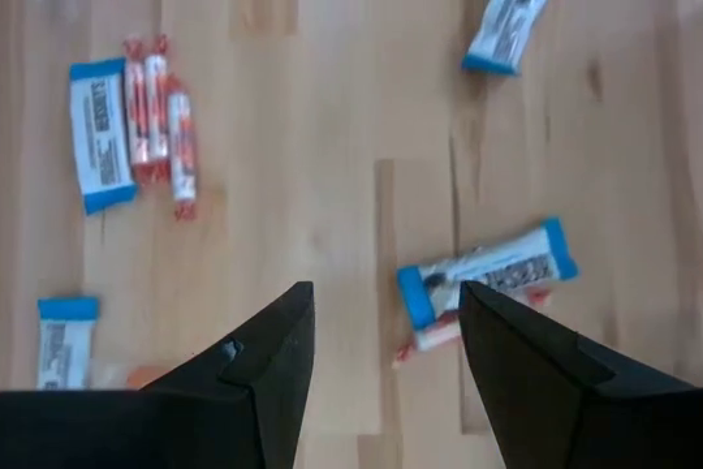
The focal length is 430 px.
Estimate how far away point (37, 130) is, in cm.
26.1
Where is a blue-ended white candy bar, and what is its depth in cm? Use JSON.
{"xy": [514, 266], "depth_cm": 22.4}
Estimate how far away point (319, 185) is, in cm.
24.6
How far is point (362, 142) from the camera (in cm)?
24.6
